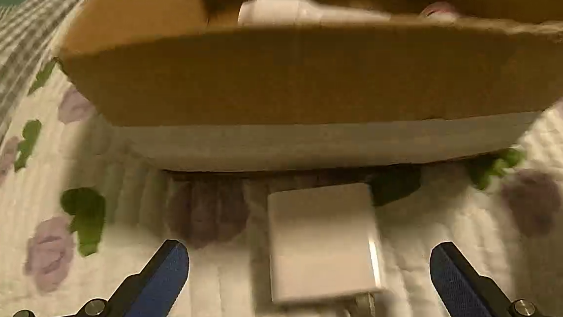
the white charger real width (m): 0.050
